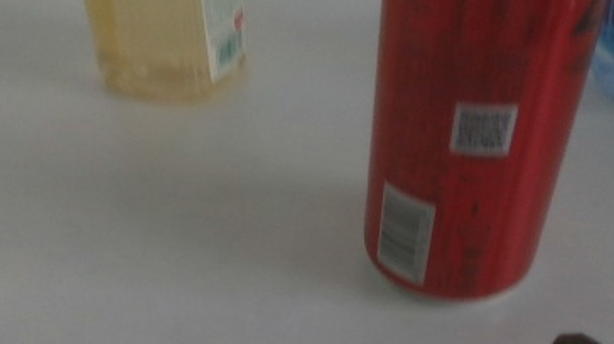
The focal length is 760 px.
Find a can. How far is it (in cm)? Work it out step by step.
Position in the image: (481, 103)
Opposite edges: (376, 89), (578, 104)
Size in the image = √((578 − 376)² + (104 − 89)²) = 203 px
Physical size ≈ 5.3 cm
Distance from the camera = focal length × physical size ÷ size in the image = 760 × 5.3 ÷ 203 = 19.8 cm
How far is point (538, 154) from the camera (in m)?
0.206
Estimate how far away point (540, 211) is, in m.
0.226
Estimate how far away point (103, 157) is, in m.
0.312
